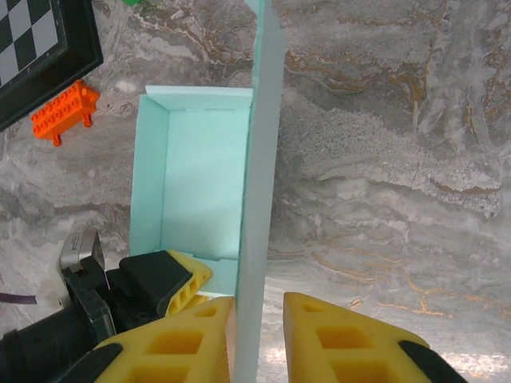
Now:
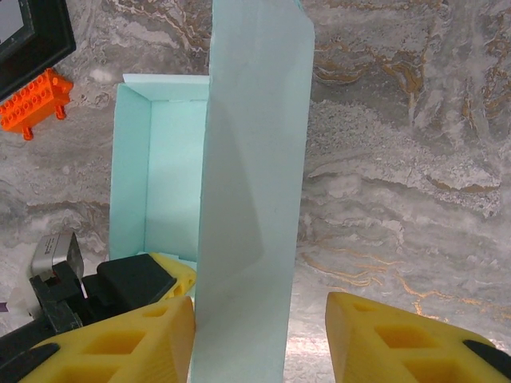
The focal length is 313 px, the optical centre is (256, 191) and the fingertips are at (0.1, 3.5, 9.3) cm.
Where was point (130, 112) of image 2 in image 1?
[150, 120]
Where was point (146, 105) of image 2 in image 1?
[164, 114]
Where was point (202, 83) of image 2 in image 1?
[220, 94]
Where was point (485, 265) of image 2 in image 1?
[486, 263]
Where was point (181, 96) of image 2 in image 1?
[197, 106]
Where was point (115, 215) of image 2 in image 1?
[135, 215]
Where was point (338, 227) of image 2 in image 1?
[347, 227]
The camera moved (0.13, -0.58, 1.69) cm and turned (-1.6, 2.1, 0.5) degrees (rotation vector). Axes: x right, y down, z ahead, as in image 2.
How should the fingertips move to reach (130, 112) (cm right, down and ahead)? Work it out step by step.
In image 1: (150, 120)
Lens distortion: small
With the camera's turn undone = (150, 120) rotated by (1.6, -2.1, -0.5) degrees = (136, 111)
Parallax in x = 136 - 130 = 6 px, too small to triangulate
Depth: about 27.0 cm
Right of the camera: about -11.0 cm
Down from the camera: about -6.9 cm
From the fingertips = (right, down, depth) - fingertips = (-11.0, -6.9, 27.0) - (0.1, 3.5, 9.3) = (-11.1, -10.4, 17.7) cm
If I closed now, would that point be between the fingertips? no
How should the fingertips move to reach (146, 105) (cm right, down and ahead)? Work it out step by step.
In image 1: (164, 114)
Lens distortion: small
With the camera's turn undone = (164, 114) rotated by (1.6, -2.1, -0.5) degrees = (150, 105)
Parallax in x = 150 - 146 = 4 px, too small to triangulate
Depth: about 28.4 cm
Right of the camera: about -10.1 cm
Down from the camera: about -7.9 cm
From the fingertips = (right, down, depth) - fingertips = (-10.1, -7.9, 28.4) - (0.1, 3.5, 9.3) = (-10.2, -11.4, 19.1) cm
If I closed now, would that point be between the fingertips? no
